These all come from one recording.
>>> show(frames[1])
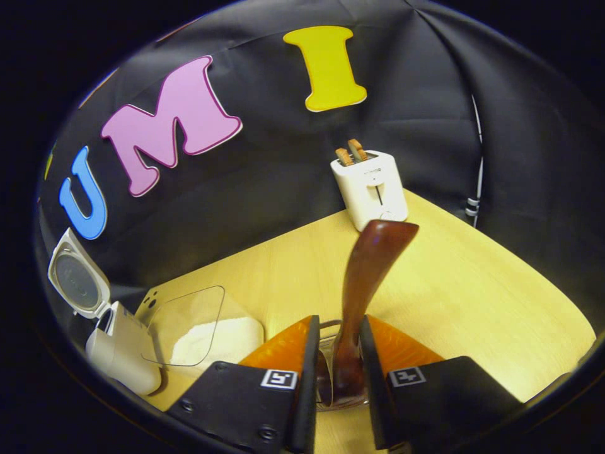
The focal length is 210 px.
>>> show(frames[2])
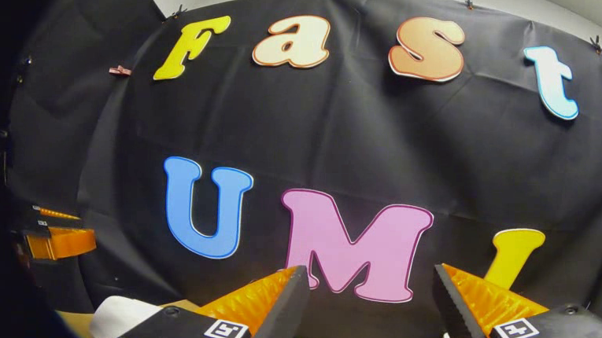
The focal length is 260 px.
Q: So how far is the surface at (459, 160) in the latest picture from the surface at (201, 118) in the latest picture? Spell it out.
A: Sixty-nine centimetres.
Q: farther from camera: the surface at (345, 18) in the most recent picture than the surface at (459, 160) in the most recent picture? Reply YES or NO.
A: YES.
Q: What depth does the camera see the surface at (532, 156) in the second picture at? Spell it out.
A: Forty-two centimetres.
